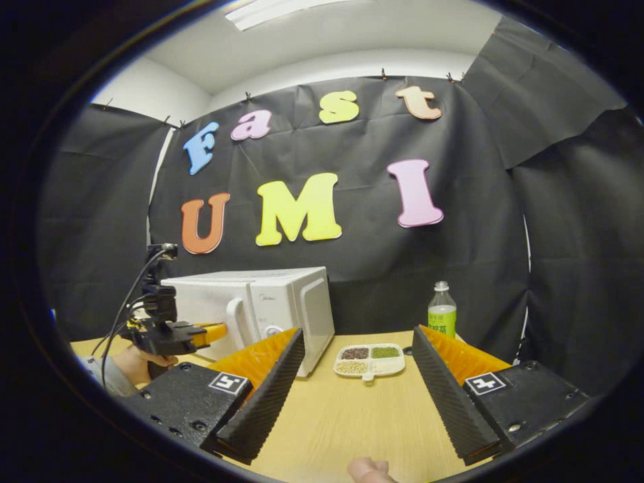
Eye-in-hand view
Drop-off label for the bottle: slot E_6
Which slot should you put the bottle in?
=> Slot E_6
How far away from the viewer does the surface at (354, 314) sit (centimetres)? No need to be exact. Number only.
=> 70
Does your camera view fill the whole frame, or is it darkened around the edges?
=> Darkened around the edges
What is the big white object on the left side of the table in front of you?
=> It is a white microwave with its door facing you.
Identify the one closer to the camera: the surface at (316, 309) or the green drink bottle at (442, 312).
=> green drink bottle at (442, 312)
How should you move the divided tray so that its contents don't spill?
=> Keep it level and move slowly
